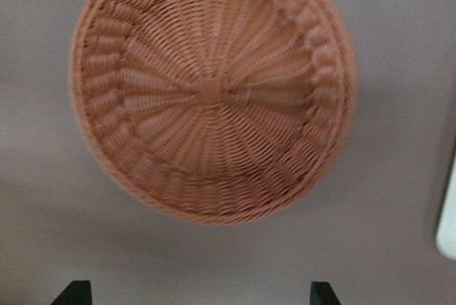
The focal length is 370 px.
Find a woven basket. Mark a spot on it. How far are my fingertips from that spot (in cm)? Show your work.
Where the fingertips would meet: pixel (204, 286), depth ≈ 16.3 cm
Woven basket: pixel (215, 66), depth ≈ 40.2 cm
Forward = object depth - fingertip depth = 40.2 - 16.3 = 23.9 cm
Right of the fingertips ≈ -0.6 cm
Down from the fingertips ≈ -16.2 cm
Total distance = √(forward² + right² + down²) = √(23.9² + (-0.6)² + (-16.2)²) = 28.9 cm
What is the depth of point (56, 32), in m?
0.42
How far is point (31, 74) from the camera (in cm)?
44.4
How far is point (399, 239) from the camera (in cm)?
46.8
